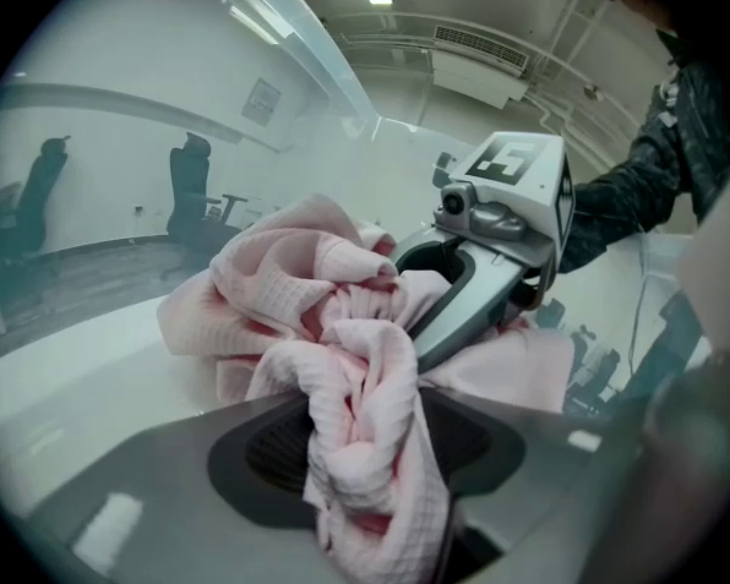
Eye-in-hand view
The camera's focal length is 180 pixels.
### Distance of pixel 216,217 relative to pixel 237,180, in m? Leave out the unit.
1.00

### How far is pixel 412,225 from me, looking through this camera, in m? Leave out the unit.
2.15

### At what distance from the camera does pixel 207,218 appear, in m? Leave out the unit.
1.47

### Where along the depth axis is pixel 257,168, counting from the camera, in m? Leave out the unit.
2.22

### How far away does pixel 257,156 sit from the point where this was shot, in m? Leave out the unit.
2.10

